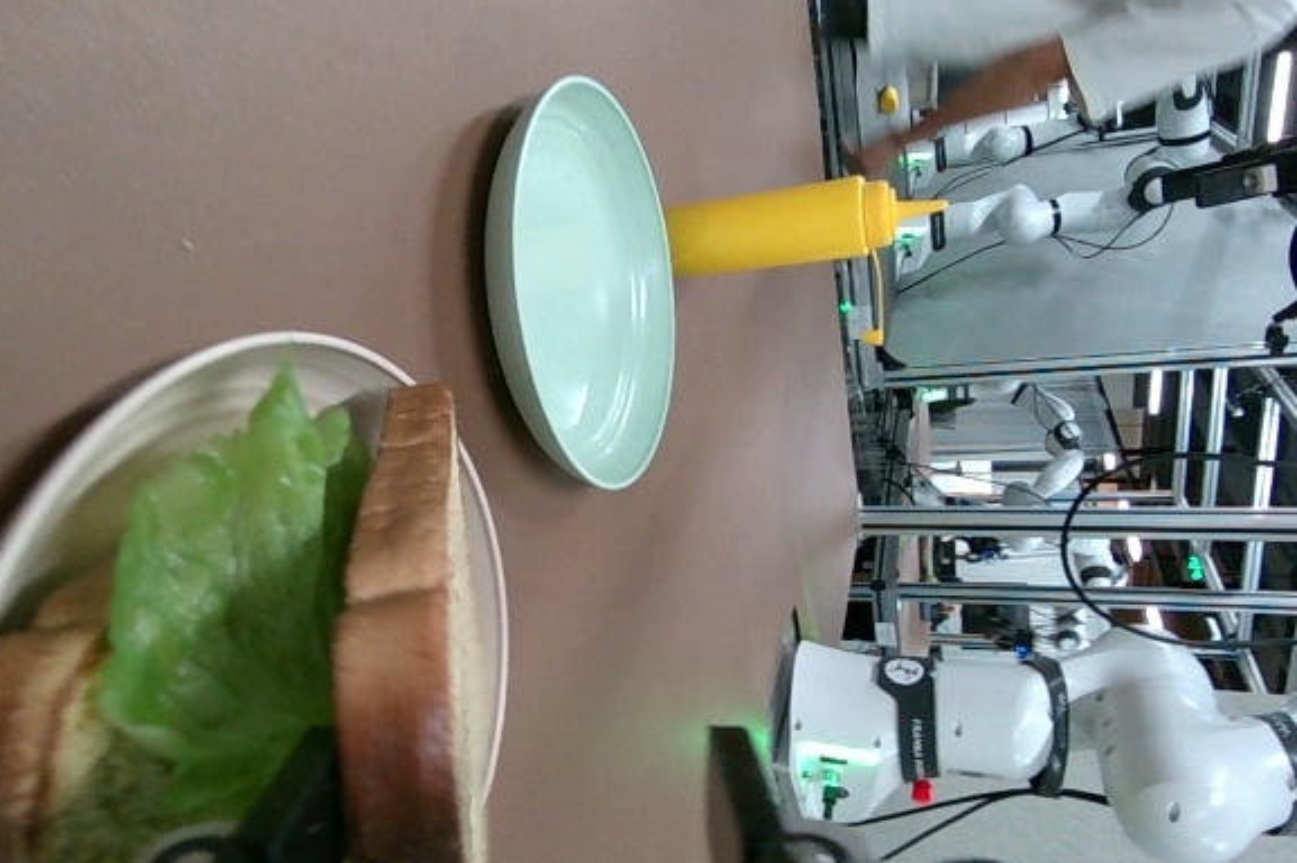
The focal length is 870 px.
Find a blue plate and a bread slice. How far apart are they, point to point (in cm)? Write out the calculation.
Blue plate: at (581, 266), depth ≈ 45.5 cm
Bread slice: at (410, 670), depth ≈ 14.5 cm
Gap in the image plane ≈ 13.0 cm
Depth gap = 45.5 - 14.5 = 31.0 cm
Distance = √(gap in the image plane² + depth gap²) = √(13.0² + 31.0²) = 33.6 cm
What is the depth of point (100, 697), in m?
0.158
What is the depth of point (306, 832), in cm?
13.2
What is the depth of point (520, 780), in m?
0.392
